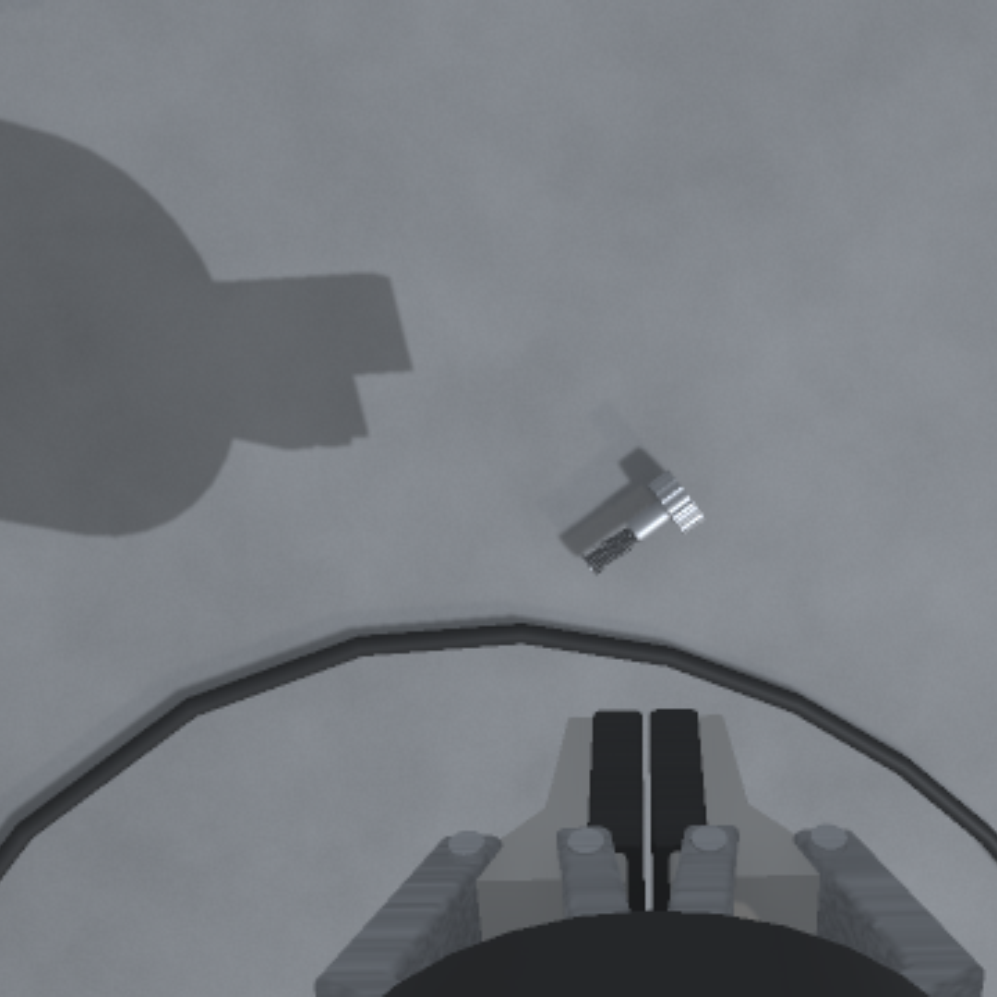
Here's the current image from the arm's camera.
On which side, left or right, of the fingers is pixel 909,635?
right
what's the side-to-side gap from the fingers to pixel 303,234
Around 7.6 centimeters left.
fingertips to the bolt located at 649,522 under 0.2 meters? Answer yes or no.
yes
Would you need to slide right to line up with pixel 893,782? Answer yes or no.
yes
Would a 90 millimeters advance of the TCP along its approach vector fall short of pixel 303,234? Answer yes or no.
yes
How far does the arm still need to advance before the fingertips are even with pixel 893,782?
Pixel 893,782 is 8.8 centimeters ahead.
